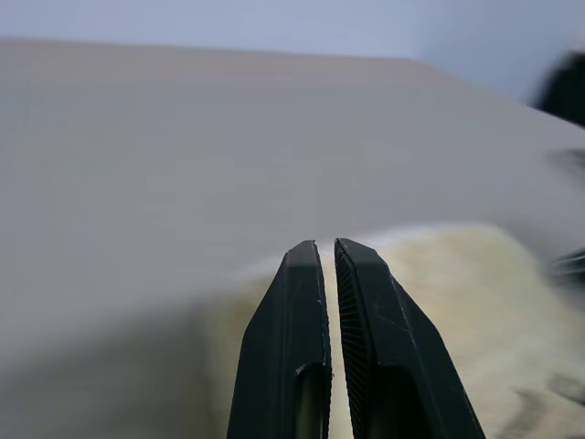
Give me the direct distance from the spot at pixel (401, 256) to the spot at pixel (441, 235). Measure in mm. A rough figure will do.
Answer:
44 mm.
Distance of the spot at pixel (295, 334) relative to the spot at pixel (493, 281)? Measure in mm. A rough figure will do.
Answer:
189 mm.
Taking depth into account, what's the distance between the spot at pixel (471, 280) and the spot at pixel (528, 273)? Measure in mm. A rough figure will do.
Answer:
46 mm.
How much further from the camera does the spot at pixel (493, 281) appear to be than the spot at pixel (295, 334)? Measure in mm. A rough figure will do.
Answer:
148 mm.
What is the distance between the camera and the spot at pixel (340, 300)? Measure in mm. A rough figure will do.
Answer:
82 mm.
